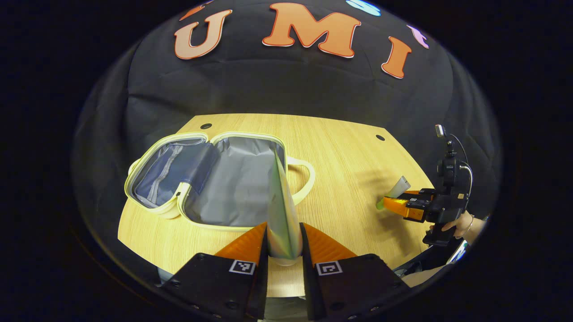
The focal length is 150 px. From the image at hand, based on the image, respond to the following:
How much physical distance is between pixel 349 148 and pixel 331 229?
0.378 m

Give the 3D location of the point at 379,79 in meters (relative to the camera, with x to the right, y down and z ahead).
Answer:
(0.466, -0.476, 0.478)

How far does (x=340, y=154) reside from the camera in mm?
503

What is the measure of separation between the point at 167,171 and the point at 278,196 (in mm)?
394

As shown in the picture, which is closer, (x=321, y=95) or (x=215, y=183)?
(x=215, y=183)

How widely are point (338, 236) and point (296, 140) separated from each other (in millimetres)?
408

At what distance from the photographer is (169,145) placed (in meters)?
0.394

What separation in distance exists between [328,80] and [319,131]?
283mm

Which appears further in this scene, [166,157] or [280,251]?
[166,157]

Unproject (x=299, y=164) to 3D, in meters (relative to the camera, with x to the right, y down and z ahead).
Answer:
(0.035, 0.001, 0.371)

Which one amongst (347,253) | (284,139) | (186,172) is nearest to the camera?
(347,253)

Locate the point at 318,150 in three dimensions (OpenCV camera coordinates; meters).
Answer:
(0.118, -0.056, 0.511)

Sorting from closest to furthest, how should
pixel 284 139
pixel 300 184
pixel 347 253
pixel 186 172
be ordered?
pixel 347 253, pixel 186 172, pixel 300 184, pixel 284 139

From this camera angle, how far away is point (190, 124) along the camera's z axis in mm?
607

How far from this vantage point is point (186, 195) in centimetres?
24.3

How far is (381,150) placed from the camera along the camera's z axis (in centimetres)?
56.1

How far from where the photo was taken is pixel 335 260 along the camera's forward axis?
6.4 centimetres

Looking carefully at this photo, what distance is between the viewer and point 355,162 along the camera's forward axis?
478mm

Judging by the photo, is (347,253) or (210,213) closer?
(347,253)

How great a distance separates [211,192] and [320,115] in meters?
0.635

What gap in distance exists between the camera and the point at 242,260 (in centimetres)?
6.5

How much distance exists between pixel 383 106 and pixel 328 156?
53.6 centimetres

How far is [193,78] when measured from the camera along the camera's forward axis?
0.456 metres
